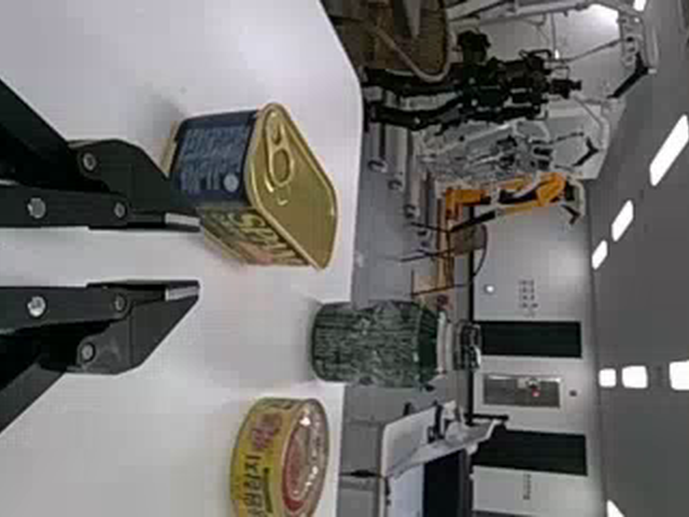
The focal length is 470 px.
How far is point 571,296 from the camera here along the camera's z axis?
734.5cm

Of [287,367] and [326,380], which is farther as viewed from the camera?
[326,380]

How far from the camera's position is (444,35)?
5.442ft

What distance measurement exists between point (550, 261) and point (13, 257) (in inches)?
321.63

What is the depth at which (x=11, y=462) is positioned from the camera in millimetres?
157

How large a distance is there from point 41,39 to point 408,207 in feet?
13.808

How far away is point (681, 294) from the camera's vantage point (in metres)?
4.383

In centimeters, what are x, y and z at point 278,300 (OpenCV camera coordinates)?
(-4.4, 2.9, 32.7)

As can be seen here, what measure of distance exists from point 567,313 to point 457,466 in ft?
22.722

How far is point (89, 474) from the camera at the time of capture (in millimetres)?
183

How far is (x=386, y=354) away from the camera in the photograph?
34.6 centimetres

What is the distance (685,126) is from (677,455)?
3.335 meters

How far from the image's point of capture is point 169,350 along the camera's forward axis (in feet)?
0.739

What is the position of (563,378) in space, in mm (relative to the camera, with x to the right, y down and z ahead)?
(3646, 1999, 7455)

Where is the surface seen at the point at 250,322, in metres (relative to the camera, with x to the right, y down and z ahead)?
(-0.057, 0.039, 0.293)

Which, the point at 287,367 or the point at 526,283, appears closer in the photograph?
the point at 287,367

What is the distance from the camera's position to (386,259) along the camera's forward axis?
12.107 feet

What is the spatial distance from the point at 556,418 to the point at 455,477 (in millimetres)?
7282

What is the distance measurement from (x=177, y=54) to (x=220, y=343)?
15.0cm

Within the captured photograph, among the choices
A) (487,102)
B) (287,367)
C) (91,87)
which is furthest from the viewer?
(487,102)

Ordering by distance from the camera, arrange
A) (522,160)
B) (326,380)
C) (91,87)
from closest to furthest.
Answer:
1. (91,87)
2. (326,380)
3. (522,160)

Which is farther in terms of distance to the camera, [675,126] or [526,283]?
[526,283]

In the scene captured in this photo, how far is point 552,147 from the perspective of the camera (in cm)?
359.0
